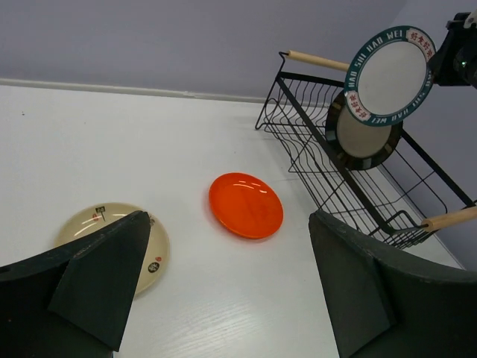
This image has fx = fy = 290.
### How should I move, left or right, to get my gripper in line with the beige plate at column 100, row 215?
left

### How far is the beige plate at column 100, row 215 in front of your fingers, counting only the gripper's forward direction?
154 millimeters

